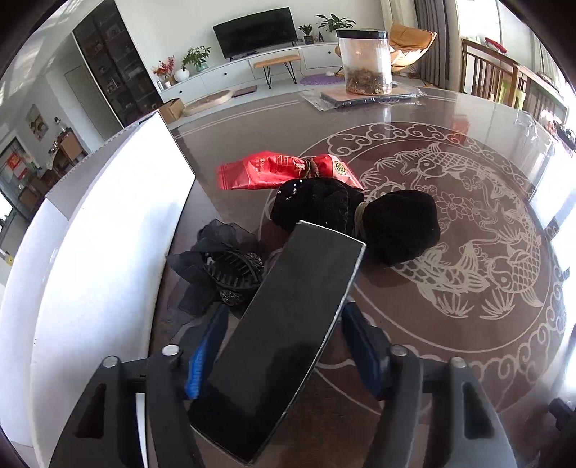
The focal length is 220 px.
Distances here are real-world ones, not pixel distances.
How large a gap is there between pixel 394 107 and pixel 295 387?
380mm

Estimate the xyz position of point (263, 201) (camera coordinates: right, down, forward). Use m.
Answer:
(-0.017, -0.045, 0.201)

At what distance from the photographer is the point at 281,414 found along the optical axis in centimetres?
6.6

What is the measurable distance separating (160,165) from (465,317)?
11.36 inches

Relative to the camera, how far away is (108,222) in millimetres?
122

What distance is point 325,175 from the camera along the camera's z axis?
0.171 metres

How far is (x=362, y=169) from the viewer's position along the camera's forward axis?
0.198 m

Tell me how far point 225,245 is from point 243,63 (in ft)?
8.929

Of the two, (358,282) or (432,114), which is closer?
(358,282)

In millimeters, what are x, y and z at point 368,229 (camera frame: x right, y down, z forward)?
(52, -12, 126)

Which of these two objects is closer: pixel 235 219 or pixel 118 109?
pixel 235 219

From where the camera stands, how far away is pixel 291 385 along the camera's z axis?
2.77 inches

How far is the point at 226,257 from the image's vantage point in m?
0.147

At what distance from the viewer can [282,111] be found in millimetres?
313

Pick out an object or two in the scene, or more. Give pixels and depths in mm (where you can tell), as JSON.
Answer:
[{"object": "red packet", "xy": [281, 169], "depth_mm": 160}, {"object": "clear jar", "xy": [365, 61]}, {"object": "black box", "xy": [281, 335], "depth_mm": 81}, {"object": "white board wall", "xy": [108, 252], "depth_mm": 121}]

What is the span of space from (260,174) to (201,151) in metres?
0.202

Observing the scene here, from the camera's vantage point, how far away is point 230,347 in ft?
0.272

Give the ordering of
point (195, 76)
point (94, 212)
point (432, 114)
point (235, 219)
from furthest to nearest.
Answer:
point (195, 76)
point (432, 114)
point (235, 219)
point (94, 212)
